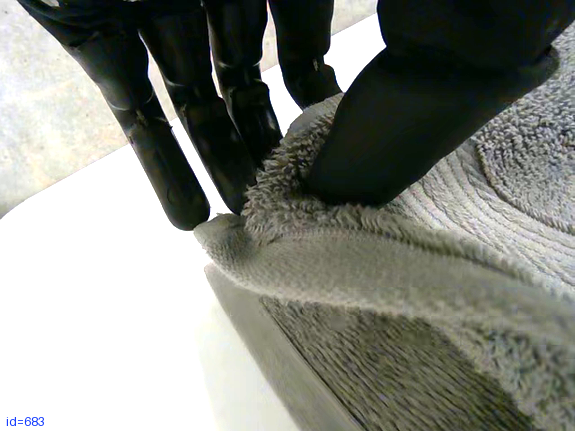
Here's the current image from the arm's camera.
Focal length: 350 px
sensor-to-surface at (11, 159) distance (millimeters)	536
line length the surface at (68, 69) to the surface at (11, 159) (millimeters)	165
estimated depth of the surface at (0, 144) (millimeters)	523
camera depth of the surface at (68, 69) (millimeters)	516
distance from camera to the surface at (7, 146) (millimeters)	527
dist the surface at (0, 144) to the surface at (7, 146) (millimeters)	9
